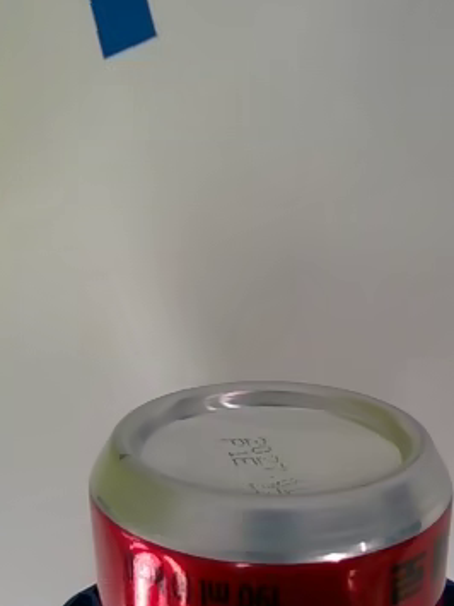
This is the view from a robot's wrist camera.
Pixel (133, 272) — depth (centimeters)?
Somewhere near 21.9cm.
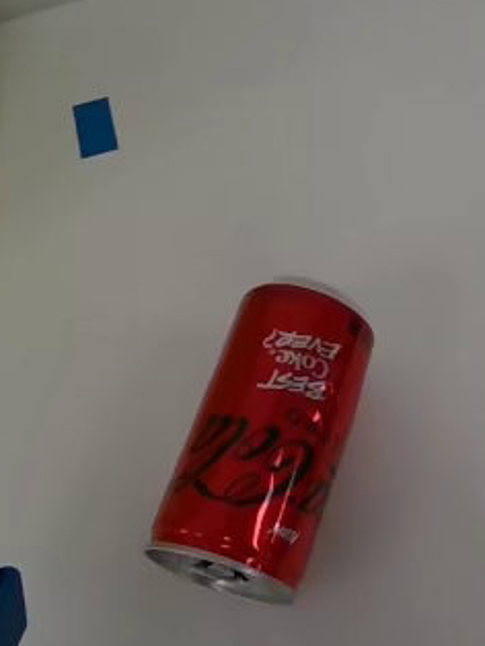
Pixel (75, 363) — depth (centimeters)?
Somewhere near 34.5cm.
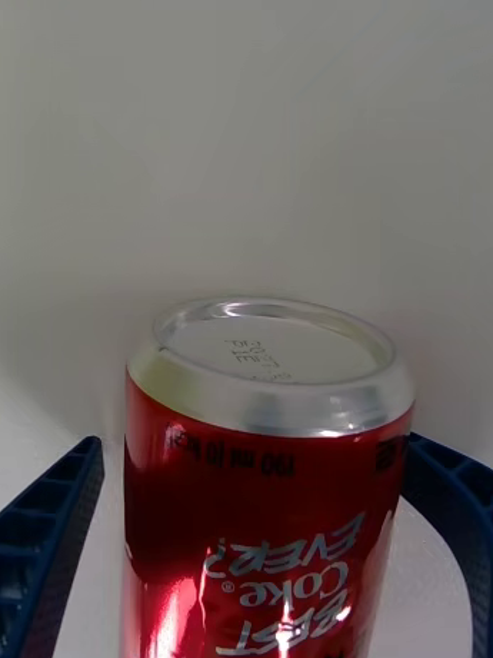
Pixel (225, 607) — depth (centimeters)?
Somewhere near 9.1cm.
